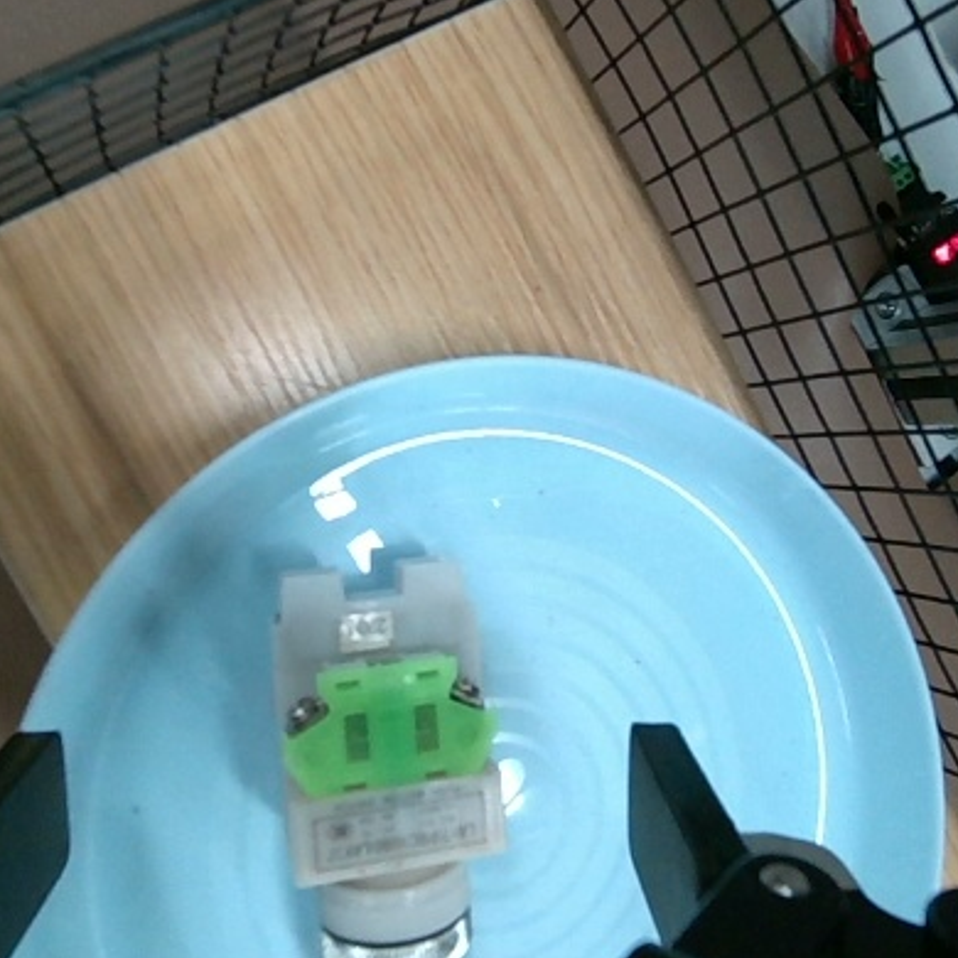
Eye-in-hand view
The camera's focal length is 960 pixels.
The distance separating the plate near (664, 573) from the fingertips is 8 cm.
